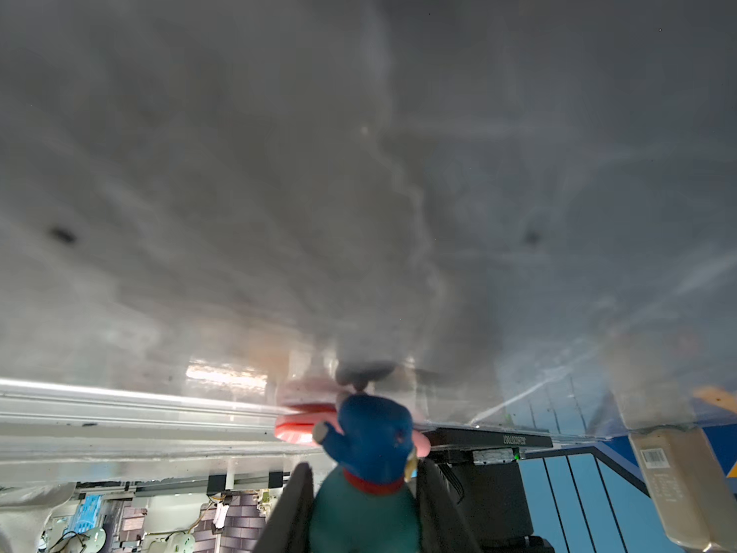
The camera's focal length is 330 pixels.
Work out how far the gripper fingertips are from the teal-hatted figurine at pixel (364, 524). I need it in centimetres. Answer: 1.5 cm.
